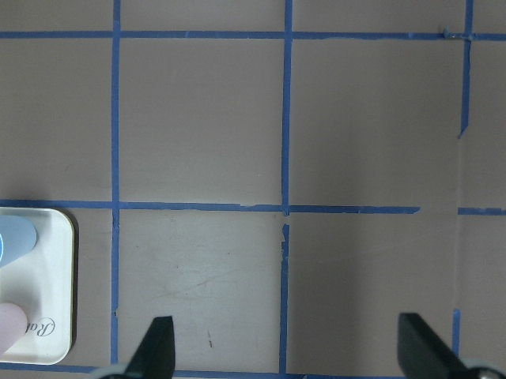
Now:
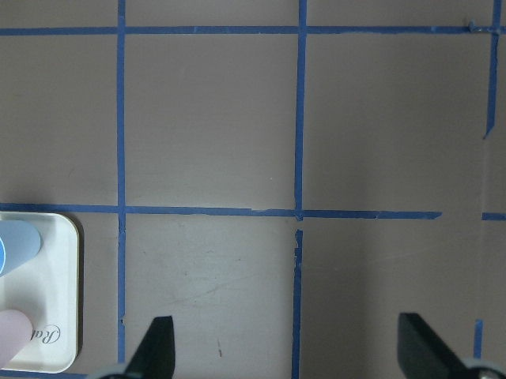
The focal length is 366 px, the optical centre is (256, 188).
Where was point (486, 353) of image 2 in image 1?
[464, 342]
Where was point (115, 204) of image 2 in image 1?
[110, 199]
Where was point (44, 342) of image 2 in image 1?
[39, 335]
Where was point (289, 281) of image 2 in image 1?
[277, 273]
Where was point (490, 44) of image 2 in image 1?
[463, 50]
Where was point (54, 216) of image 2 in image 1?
[49, 212]
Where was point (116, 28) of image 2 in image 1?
[111, 32]
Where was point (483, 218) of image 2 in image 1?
[459, 212]
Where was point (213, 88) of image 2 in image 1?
[203, 90]
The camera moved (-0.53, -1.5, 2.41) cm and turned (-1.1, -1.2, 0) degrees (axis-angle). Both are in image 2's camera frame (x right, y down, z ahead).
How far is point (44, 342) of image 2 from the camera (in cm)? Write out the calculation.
Same point in image 1: (39, 335)
Lens distortion: small
With the camera's turn undone = (39, 335) rotated by (1.1, 1.2, 0) degrees = (51, 325)
Shift in y = 325 - 342 = -17 px
Pixels from centre = 325 - 188 = 137 px
Depth = (focal length × move down - pixels from centre × move ahead) / shift = (366 × (-1.5) - 137 × 2.41) / (-17) = (-549 - 330.17) / (-17) = -879.17 / (-17) = 51.7 cm
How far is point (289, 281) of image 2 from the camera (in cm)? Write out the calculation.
Same point in image 1: (277, 273)
Lens distortion: small
With the camera's turn undone = (277, 273) rotated by (1.1, 1.2, 0) degrees = (285, 266)
Shift in y = 266 - 281 = -15 px
Pixels from centre = 266 - 188 = 78 px
Depth = (focal length × move down - pixels from centre × move ahead) / shift = (366 × (-1.5) - 78 × 2.41) / (-15) = (-549 - 187.98) / (-15) = -736.98 / (-15) = 49.1 cm
